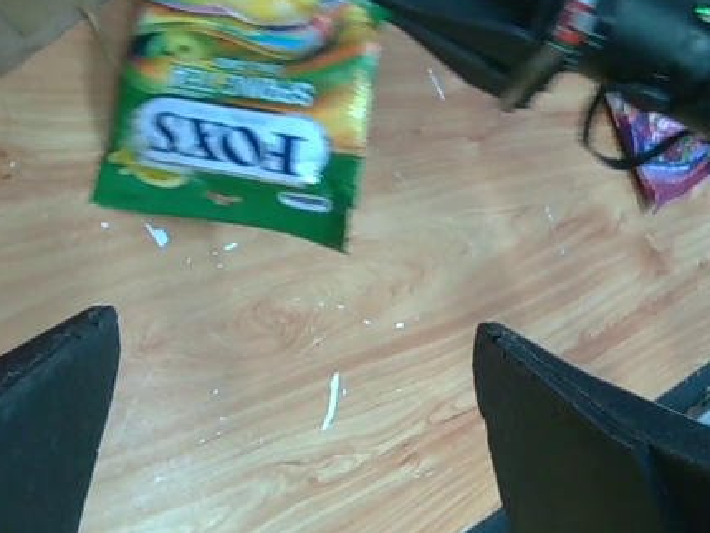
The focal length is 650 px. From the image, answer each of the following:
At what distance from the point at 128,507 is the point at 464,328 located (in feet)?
0.819

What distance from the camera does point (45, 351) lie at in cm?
11.0

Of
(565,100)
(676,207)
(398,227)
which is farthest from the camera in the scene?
(676,207)

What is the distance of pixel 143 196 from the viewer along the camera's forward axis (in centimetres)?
31.9

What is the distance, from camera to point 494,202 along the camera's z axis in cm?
49.9

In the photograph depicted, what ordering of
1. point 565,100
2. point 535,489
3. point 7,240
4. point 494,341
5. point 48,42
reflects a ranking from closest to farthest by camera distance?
point 535,489
point 494,341
point 7,240
point 48,42
point 565,100

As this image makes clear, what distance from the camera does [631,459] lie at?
8.2cm

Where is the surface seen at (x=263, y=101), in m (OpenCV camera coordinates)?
(-0.043, -0.077, 0.297)

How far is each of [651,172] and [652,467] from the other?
0.599 m

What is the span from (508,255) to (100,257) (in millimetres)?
305

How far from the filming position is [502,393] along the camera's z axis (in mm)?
131

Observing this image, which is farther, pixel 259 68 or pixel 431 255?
pixel 431 255

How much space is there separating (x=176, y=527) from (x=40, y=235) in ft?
0.509

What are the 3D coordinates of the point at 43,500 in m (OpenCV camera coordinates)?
(-0.052, 0.039, 0.105)

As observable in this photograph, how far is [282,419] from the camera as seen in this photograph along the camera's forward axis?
356 mm

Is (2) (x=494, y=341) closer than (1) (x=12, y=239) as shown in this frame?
Yes

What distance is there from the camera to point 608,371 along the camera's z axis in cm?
54.6

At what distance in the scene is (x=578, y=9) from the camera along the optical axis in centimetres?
26.4

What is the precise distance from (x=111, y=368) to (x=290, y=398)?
0.225m

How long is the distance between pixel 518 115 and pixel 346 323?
0.255m

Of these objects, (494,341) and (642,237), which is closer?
(494,341)

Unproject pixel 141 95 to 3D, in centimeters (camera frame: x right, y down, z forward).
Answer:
(-10.3, -8.3, 30.1)

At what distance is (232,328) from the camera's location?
348mm
